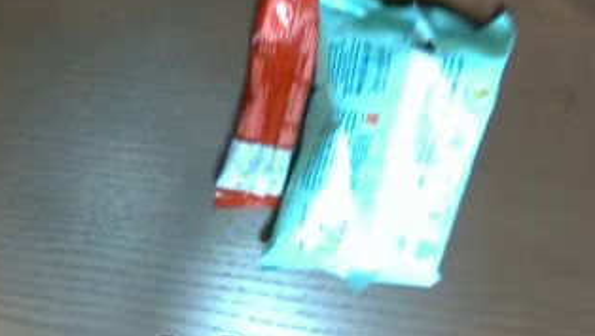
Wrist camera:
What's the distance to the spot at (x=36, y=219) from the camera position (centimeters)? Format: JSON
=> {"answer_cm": 29.2}
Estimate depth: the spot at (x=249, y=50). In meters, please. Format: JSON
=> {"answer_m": 0.273}
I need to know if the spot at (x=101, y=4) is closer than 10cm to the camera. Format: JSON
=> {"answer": false}
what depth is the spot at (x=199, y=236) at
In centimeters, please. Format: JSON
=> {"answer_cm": 30.1}
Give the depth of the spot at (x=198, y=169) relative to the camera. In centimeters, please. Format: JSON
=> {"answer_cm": 29.0}
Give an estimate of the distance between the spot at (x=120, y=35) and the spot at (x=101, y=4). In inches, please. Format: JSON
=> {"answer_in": 0.6}
